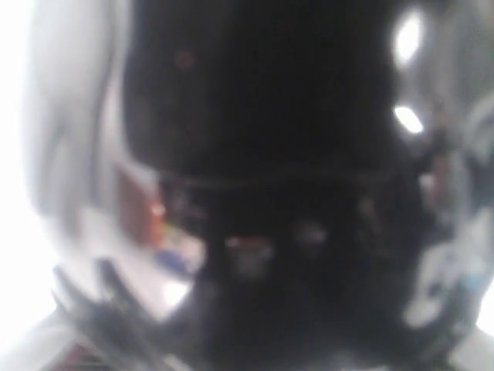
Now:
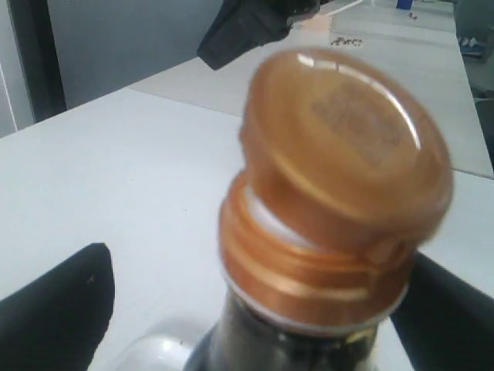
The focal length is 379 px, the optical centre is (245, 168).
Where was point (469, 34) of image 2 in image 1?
out of view
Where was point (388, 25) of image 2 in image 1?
out of view
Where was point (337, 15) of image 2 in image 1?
out of view
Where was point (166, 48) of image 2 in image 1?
out of view
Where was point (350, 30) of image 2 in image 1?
out of view
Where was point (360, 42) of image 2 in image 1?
out of view
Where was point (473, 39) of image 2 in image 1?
out of view
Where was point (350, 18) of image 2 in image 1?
out of view
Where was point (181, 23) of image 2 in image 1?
out of view
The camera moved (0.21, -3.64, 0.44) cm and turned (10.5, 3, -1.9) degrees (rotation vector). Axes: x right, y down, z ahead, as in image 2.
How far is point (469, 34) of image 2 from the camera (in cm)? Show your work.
Match in image 1: out of view, so can't triangulate
Depth by eye ≈ 277.8 cm
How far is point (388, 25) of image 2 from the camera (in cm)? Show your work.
Match in image 1: out of view, so can't triangulate
Depth by eye ≈ 155.9 cm
